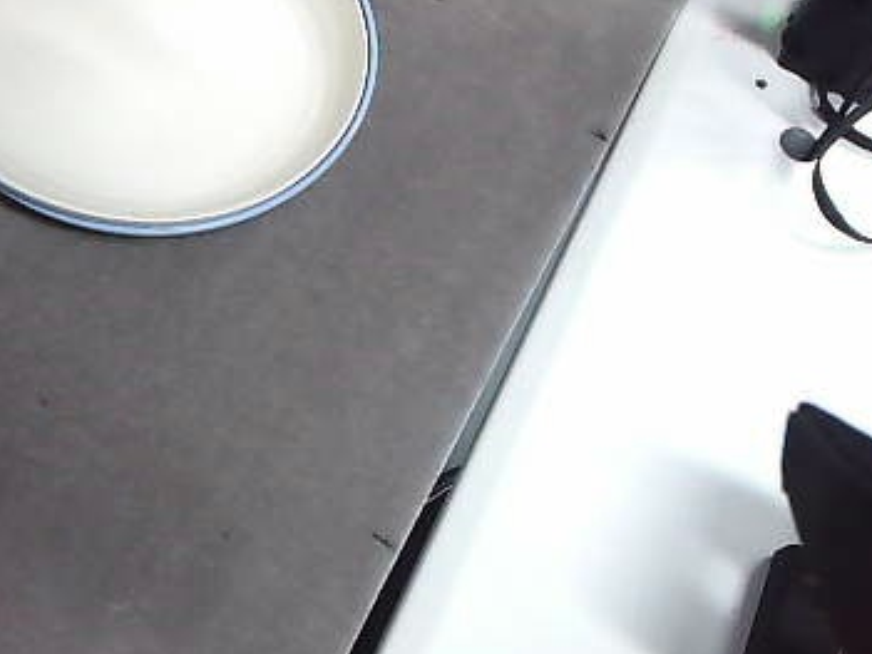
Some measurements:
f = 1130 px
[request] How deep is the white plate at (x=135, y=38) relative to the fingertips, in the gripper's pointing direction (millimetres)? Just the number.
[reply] 403
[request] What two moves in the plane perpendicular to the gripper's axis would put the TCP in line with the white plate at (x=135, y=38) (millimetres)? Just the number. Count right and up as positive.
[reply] [-110, -54]
